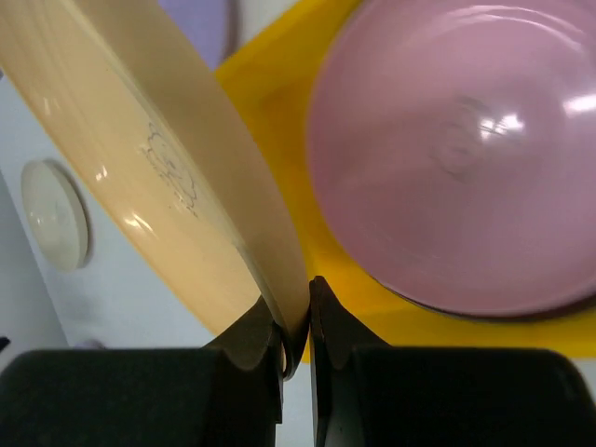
Q: What's the distance from my viewpoint to pixel [228, 290]?
A. 10.9 centimeters B. 18.7 centimeters
A: B
Q: Now determine: pixel [401, 77] or pixel [460, 384], which is farther from the camera?
A. pixel [460, 384] B. pixel [401, 77]
A: B
Q: Let me know the depth of pixel [304, 380].
A. 19.5 centimeters B. 27.8 centimeters C. 13.7 centimeters D. 39.6 centimeters
A: D
Q: Give me the range from the camera to pixel [91, 412].
A. 5.3 centimeters B. 1.0 centimeters C. 3.0 centimeters D. 1.7 centimeters
A: C
Q: Between pixel [228, 290] and pixel [91, 412], how far is it?
A. 7.9 centimeters B. 4.0 centimeters C. 15.8 centimeters D. 31.6 centimeters
A: C
